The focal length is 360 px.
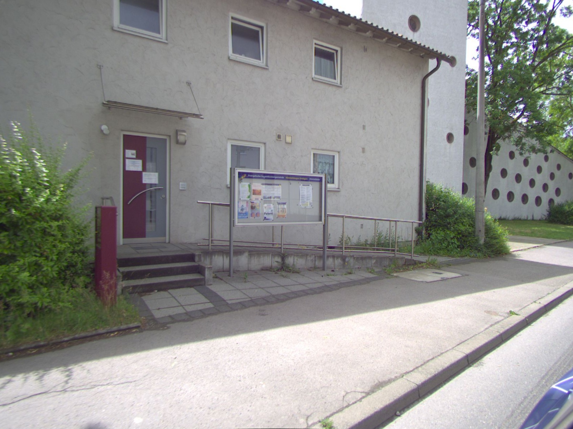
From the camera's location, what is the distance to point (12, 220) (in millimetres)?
3433

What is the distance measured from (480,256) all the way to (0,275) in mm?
10826

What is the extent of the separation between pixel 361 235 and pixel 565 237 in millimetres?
13906

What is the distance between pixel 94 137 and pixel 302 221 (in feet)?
13.6

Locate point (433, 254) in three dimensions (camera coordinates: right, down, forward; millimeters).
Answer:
(4143, 1078, 10155)

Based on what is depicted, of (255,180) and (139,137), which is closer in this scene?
(255,180)

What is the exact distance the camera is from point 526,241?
15.1 m

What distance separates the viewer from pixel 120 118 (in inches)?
263

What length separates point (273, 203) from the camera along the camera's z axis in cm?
673

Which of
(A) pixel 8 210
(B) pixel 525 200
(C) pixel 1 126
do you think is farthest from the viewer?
(B) pixel 525 200

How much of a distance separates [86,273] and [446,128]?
23309mm

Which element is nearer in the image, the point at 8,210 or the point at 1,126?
the point at 8,210

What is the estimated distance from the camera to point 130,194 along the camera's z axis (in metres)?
6.94

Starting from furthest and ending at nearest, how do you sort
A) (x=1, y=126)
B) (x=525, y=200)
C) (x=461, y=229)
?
(x=525, y=200), (x=461, y=229), (x=1, y=126)

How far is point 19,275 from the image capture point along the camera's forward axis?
3.66 m

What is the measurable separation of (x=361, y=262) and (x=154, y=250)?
4.36 metres

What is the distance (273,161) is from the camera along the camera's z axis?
8560mm

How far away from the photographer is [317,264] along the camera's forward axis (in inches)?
293

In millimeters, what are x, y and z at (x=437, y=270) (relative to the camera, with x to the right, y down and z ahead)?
(3322, 1198, 7952)

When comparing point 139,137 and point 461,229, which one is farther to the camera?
point 461,229

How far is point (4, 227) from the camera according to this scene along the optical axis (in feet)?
11.8

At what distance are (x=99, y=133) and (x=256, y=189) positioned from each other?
3.07m

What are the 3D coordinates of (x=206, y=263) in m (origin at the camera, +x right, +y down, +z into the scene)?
(-1.45, 0.84, 6.36)
